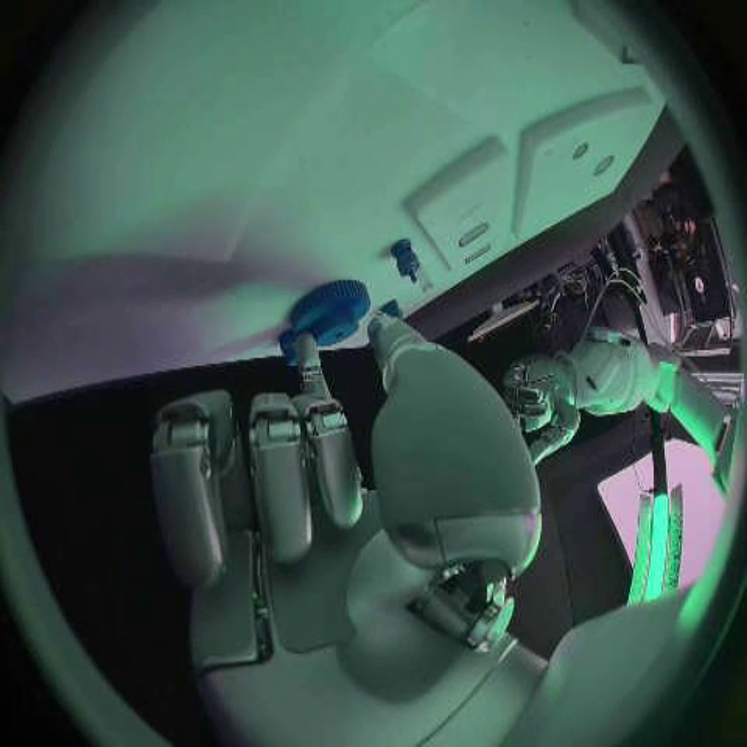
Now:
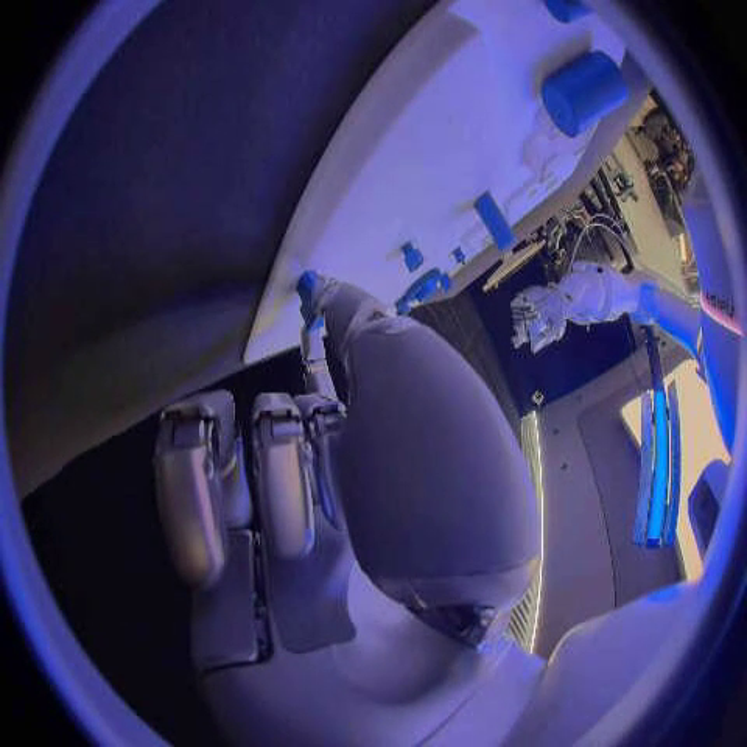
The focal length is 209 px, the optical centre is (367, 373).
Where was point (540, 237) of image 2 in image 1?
[534, 296]
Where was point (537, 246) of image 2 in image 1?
[530, 305]
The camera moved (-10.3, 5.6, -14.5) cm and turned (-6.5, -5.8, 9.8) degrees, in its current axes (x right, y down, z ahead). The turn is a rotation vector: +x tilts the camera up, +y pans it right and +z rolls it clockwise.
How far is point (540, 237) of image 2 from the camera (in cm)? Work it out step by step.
In image 1: (534, 296)
Lens distortion: too large to triangulate
Estimated depth ≈ 108.4 cm
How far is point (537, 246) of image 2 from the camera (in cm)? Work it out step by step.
In image 1: (530, 305)
Lens distortion: too large to triangulate
Estimated depth ≈ 110.0 cm
